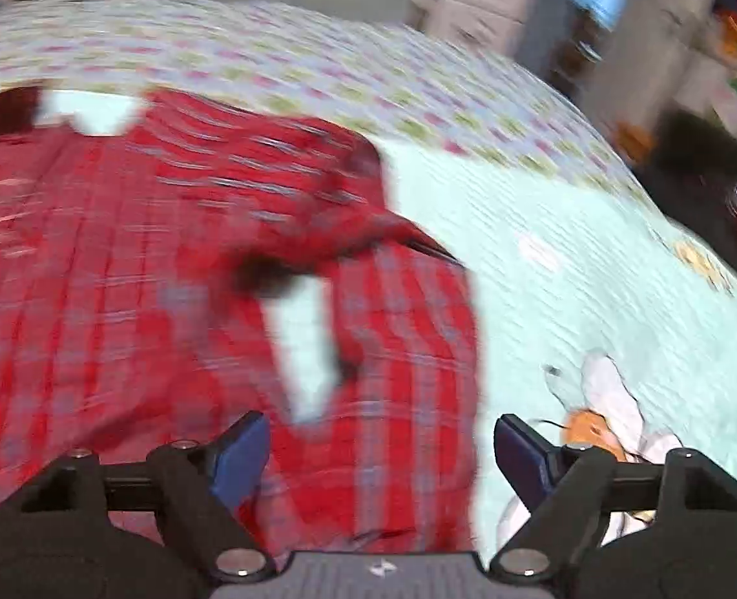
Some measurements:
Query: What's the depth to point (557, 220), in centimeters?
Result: 45.4 cm
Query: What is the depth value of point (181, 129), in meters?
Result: 0.399 m
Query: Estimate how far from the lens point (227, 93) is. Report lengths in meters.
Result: 0.525 m
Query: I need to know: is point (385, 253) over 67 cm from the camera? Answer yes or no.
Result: no
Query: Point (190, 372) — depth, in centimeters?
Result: 23.6 cm
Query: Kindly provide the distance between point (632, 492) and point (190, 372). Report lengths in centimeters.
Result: 21.5 cm
